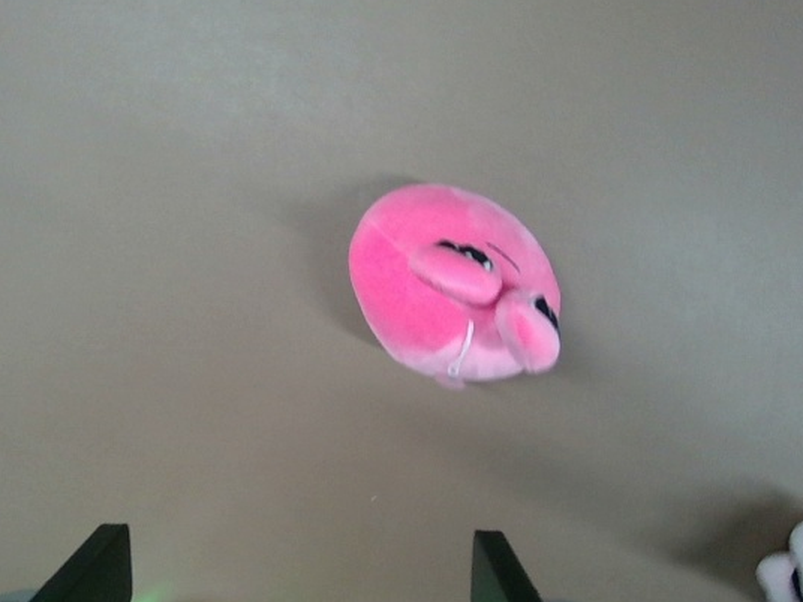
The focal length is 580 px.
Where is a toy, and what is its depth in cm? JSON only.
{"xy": [451, 279], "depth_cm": 37.1}
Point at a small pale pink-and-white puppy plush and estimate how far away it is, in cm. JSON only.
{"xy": [785, 572], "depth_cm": 55.7}
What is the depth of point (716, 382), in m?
0.545
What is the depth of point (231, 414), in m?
0.602
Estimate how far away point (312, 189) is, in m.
0.538
